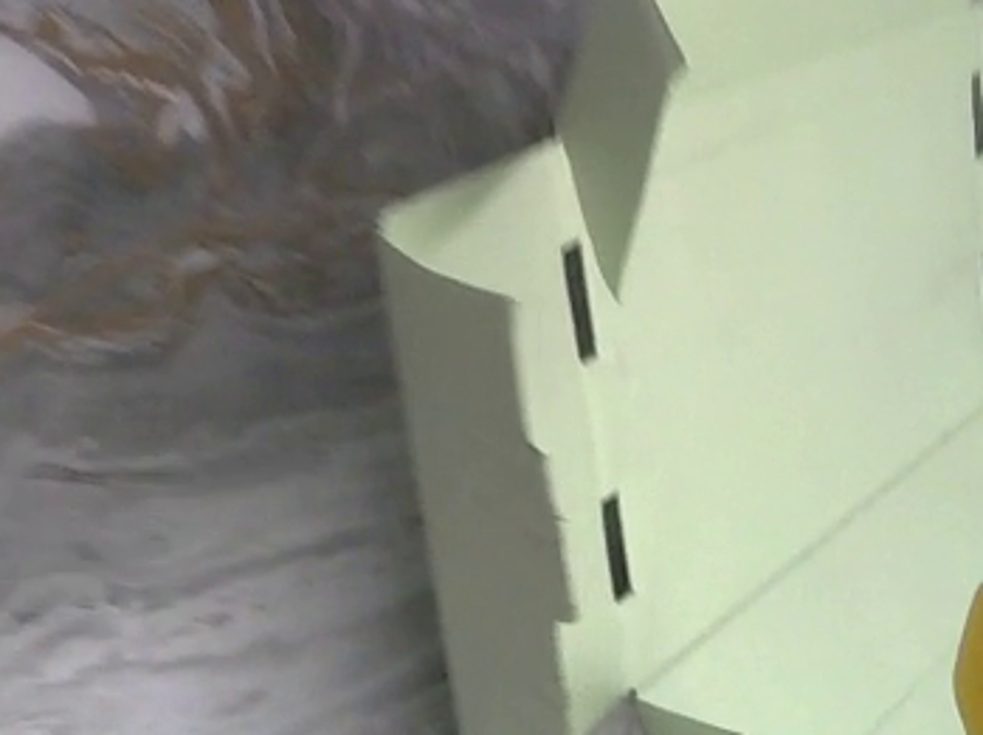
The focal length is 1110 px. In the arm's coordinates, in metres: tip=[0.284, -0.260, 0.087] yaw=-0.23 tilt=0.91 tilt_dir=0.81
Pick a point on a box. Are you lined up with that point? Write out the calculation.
Box: pixel (806, 308)
Spot straight below the gripper: (119, 613)
Gap right in the picture ~ 0.141 m
Gap up in the picture ~ 0.059 m
Picture right, in the arm's axes = (cos(yaw), sin(yaw)) = (cos(-0.23), sin(-0.23)) = (0.974, -0.228)
Picture up, in the arm's axes = (-sin(yaw), cos(yaw)) = (0.228, 0.974)
Move = gap right * picture right + gap up * picture up = 0.141 * (0.974, -0.228) + 0.059 * (0.228, 0.974) = (0.151, 0.025) m
Goal = tip + move = (0.284, -0.260) + (0.151, 0.025) = (0.435, -0.235) m
Length of the move = sqrt(0.151**2 + 0.025**2) = 0.153 m
Lined up (within 0.02 m)? 0.153 >= 0.02, so no
